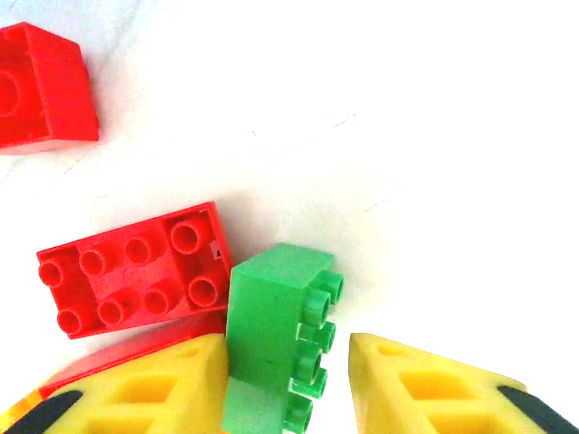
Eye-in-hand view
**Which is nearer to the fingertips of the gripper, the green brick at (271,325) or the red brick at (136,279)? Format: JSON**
{"result": "green brick"}

